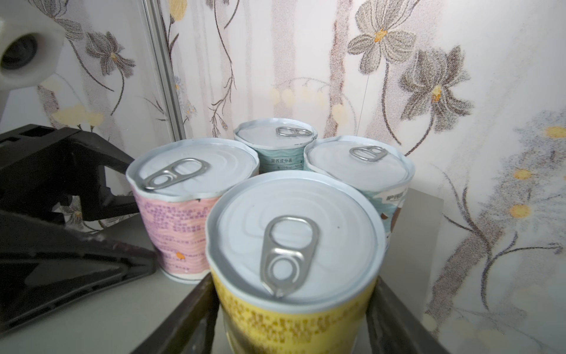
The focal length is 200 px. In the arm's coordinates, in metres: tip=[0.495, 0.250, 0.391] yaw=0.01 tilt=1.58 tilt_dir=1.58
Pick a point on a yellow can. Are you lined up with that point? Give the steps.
Yellow can: at (295, 232)
Spot straight below the gripper: (288, 284)
Error right in the picture ≈ 0.002 m
Error up in the picture ≈ 0.000 m
Picture right, in the arm's axes = (cos(yaw), sin(yaw)) = (cos(0.01), sin(0.01)) = (1.000, 0.010)
Picture up, in the arm's axes = (-sin(yaw), cos(yaw)) = (-0.010, 1.000)
Move = error right * picture right + error up * picture up = 0.002 * (1.000, 0.010) + 0.000 * (-0.010, 1.000) = (0.002, 0.000) m
New position = tip + move = (0.495, 0.250) + (0.002, 0.000) = (0.497, 0.250) m
Distance to move = sqrt(0.002^2 + 0.000^2) = 0.002 m
Lined up (within 0.02 m)? 0.002 < 0.02, so yes
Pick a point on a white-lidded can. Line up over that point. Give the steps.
White-lidded can: at (179, 177)
Spot straight below the gripper: (288, 284)
Error right in the picture ≈ -0.063 m
Error up in the picture ≈ 0.038 m
Picture right, in the arm's axes = (cos(yaw), sin(yaw)) = (cos(0.01), sin(0.01)) = (1.000, 0.010)
Picture up, in the arm's axes = (-sin(yaw), cos(yaw)) = (-0.010, 1.000)
Move = error right * picture right + error up * picture up = -0.063 * (1.000, 0.010) + 0.038 * (-0.010, 1.000) = (-0.063, 0.037) m
New position = tip + move = (0.495, 0.250) + (-0.063, 0.037) = (0.432, 0.287) m
Distance to move = sqrt((-0.063)^2 + 0.037^2) = 0.073 m
Lined up before moving (within 0.02 m)? 0.073 >= 0.02, so no
